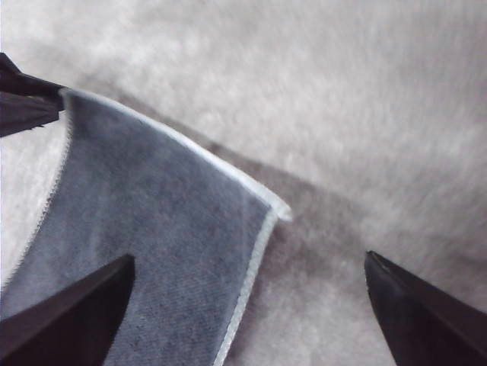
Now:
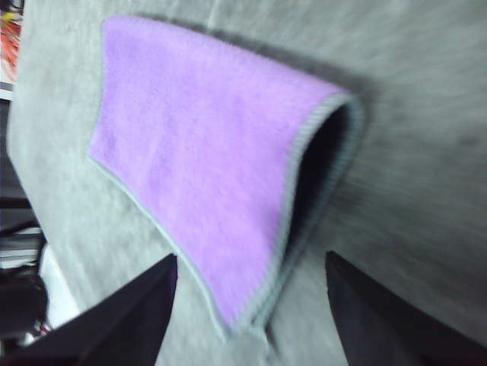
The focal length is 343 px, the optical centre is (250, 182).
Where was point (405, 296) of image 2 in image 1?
on the gripper
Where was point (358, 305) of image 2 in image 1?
on the gripper
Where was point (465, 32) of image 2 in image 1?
out of view
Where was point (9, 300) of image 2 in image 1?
out of view
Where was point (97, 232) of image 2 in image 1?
out of view
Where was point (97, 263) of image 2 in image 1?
out of view
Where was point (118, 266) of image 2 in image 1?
out of view
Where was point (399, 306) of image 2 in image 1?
on the gripper
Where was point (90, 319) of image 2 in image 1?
on the gripper
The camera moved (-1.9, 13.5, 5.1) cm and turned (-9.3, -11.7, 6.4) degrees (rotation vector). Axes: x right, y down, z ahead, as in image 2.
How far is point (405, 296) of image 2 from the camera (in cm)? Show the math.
Same point in image 1: it moves with the camera, so can't triangulate
Depth ≈ 11.3 cm
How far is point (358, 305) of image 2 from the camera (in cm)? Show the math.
Same point in image 1: it moves with the camera, so can't triangulate
Depth ≈ 9.4 cm
